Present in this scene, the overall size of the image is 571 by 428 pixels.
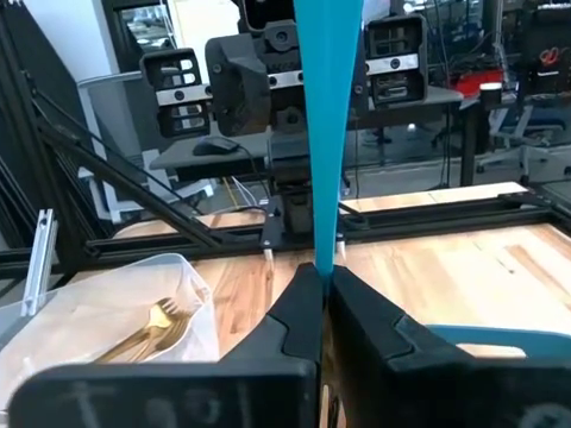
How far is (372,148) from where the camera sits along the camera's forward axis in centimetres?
365.1

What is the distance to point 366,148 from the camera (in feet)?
11.992

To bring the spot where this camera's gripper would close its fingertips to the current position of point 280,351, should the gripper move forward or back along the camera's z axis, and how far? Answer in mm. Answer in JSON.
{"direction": "back", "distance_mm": 48}

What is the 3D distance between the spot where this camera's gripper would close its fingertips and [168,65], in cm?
21.1

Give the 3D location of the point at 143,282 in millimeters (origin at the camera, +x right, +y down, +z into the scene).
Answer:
(-181, 87, 494)

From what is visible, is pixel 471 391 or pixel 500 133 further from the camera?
pixel 500 133

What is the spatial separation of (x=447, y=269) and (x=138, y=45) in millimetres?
3605

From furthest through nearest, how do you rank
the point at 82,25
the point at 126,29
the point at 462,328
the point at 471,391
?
the point at 126,29
the point at 82,25
the point at 462,328
the point at 471,391

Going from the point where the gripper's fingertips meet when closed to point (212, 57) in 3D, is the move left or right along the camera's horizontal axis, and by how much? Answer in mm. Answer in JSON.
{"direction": "left", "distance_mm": 57}

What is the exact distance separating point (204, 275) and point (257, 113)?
1.207 feet

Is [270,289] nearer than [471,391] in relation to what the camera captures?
No

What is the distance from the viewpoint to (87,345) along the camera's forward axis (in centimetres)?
43.2

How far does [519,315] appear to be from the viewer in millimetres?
387

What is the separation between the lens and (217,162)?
3.067 ft

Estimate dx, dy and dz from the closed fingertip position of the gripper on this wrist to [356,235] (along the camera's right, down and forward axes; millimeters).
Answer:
(93, 14, 466)

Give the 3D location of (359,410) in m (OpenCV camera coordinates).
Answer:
(0.014, 0.037, 0.072)

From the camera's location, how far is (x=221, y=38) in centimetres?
23.6

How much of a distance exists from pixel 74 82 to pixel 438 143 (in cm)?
307.0

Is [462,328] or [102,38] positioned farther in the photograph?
[102,38]

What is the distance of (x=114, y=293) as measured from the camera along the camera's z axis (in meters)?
0.509

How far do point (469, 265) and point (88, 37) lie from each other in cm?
339.8

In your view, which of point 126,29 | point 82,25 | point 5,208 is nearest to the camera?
point 5,208

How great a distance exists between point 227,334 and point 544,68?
2.038m

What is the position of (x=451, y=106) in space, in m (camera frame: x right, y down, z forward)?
(0.414, -0.269, 0.952)

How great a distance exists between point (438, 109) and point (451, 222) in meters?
0.438

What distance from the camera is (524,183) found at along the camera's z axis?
2827 millimetres

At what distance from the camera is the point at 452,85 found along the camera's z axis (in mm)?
2261
